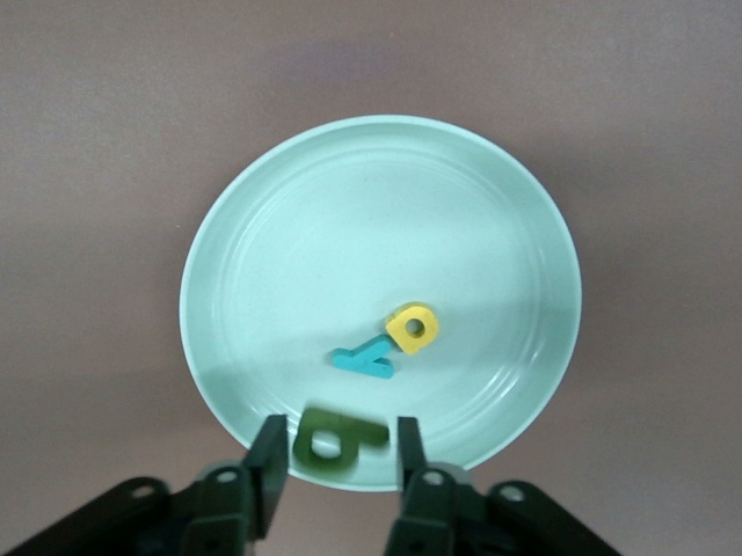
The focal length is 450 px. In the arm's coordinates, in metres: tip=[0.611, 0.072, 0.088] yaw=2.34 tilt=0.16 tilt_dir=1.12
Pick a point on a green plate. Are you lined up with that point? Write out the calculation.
Green plate: at (369, 214)
Where the gripper would land: (344, 350)
Offset right in the picture ≈ 0.014 m
Offset up in the picture ≈ 0.072 m
Picture right, in the arm's axes = (cos(yaw), sin(yaw)) = (cos(2.34), sin(2.34)) = (-0.696, 0.718)
Picture up, in the arm's axes = (-sin(yaw), cos(yaw)) = (-0.718, -0.696)
Move = offset right × picture right + offset up × picture up = 0.014 × (-0.696, 0.718) + 0.072 × (-0.718, -0.696) = (-0.061, -0.040) m
New position = tip + move = (0.611, 0.072) + (-0.061, -0.040) = (0.550, 0.032) m
Length of the move = √((-0.061)² + (-0.040)²) = 0.073 m
Lined up (within 0.02 m)? 0.073 ≥ 0.02, so no
